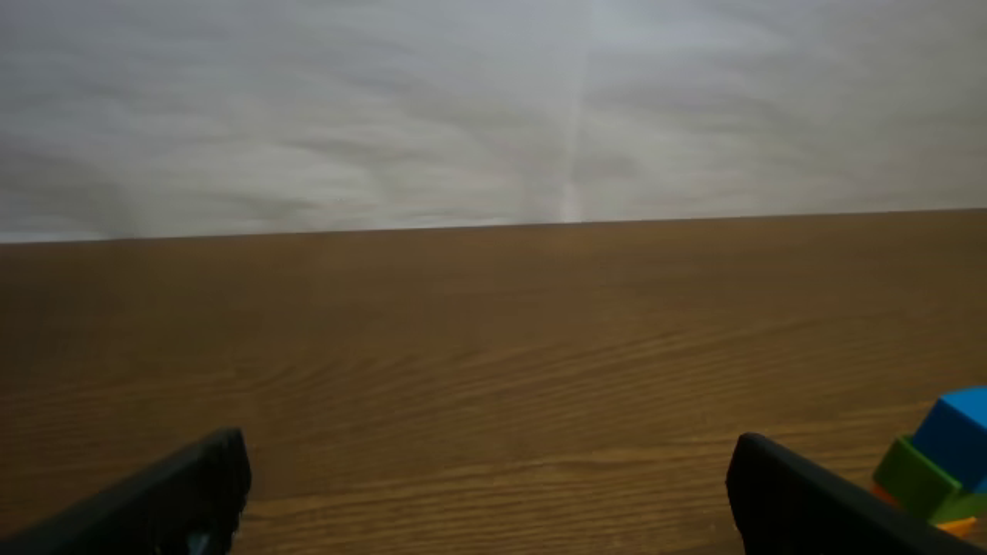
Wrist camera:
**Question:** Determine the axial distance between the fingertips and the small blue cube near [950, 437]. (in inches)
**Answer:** 3.8 in

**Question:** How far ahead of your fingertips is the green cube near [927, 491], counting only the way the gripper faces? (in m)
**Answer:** 0.092 m

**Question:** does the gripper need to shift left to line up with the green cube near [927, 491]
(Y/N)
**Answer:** N

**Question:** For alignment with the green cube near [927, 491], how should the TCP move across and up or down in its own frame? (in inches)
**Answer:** 7.3 in right, 4.0 in down

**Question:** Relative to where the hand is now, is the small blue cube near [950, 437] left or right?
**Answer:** Right

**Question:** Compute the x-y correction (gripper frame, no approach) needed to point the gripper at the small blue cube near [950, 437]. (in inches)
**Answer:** 7.4 in right, 3.0 in down

